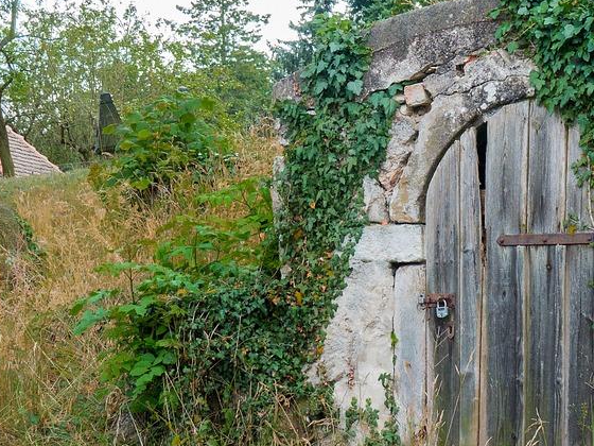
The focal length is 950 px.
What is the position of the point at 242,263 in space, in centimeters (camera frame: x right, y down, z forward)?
(-39, 29, 675)

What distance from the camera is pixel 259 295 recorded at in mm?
6162

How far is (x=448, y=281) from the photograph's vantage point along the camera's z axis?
19.1ft

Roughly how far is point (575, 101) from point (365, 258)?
1.57 m

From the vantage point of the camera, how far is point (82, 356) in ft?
23.0

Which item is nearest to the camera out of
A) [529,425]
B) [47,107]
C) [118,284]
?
[529,425]

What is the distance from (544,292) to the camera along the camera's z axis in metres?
5.59

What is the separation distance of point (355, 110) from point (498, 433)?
2166 millimetres

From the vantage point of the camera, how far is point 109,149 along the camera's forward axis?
13.9 meters

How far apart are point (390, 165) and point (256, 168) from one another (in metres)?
4.00

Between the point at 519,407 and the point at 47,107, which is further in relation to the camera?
the point at 47,107

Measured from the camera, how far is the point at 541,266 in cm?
560

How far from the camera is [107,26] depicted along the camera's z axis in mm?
31598

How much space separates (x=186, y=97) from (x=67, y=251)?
2131 millimetres

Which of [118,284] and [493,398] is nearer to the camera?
[493,398]

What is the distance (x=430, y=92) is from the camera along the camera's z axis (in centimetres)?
587

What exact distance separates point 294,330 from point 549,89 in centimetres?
217

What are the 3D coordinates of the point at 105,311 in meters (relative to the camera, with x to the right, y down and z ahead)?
(-1.21, 0.56, 6.03)

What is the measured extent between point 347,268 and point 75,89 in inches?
1039

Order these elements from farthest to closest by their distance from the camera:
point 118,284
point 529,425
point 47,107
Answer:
point 47,107 > point 118,284 > point 529,425

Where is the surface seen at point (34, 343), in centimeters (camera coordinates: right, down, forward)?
(-200, 92, 726)

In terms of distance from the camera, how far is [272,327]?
6.16m

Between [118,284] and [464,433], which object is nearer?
[464,433]
